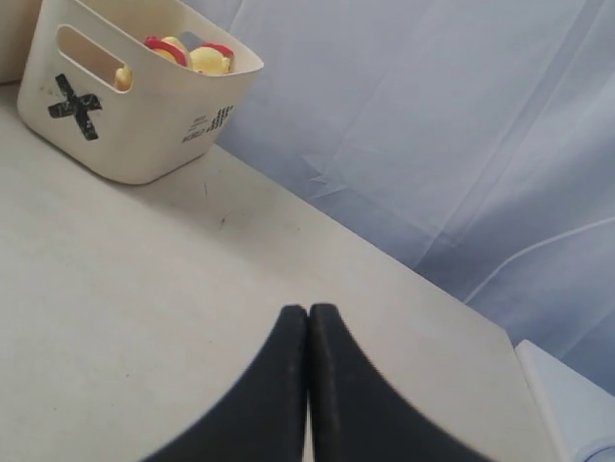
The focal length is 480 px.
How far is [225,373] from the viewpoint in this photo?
1.201 feet

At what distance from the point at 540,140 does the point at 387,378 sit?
457mm

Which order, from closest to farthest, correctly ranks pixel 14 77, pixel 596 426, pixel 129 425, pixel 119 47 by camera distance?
pixel 129 425
pixel 119 47
pixel 14 77
pixel 596 426

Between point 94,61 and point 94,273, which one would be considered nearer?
point 94,273

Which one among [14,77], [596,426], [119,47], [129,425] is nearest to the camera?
[129,425]

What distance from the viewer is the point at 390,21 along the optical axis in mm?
686

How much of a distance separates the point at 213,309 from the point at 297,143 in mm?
437

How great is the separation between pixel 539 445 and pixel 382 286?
0.771 ft

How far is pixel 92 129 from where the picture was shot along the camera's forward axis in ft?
1.46

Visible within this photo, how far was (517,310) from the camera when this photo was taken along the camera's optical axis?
0.84 metres

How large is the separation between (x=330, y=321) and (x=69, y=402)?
9.60 inches

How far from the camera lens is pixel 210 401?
340mm

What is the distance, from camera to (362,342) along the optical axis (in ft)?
1.62

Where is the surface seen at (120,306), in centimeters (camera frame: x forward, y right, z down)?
(36.1, -13.8, 5.6)

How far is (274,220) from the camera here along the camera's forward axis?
0.59 m

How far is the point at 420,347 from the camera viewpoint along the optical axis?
54.9cm

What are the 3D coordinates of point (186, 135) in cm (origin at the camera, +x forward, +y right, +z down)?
(49.0, -12.4, -9.8)

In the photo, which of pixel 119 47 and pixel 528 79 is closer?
pixel 119 47

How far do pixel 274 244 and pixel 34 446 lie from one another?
0.33 m

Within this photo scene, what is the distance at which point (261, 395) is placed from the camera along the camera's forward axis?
0.08 meters

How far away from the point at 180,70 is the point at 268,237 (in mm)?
214

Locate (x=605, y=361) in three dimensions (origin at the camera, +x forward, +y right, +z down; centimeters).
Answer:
(84.5, 51.3, 22.4)

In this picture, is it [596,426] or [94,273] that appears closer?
[94,273]
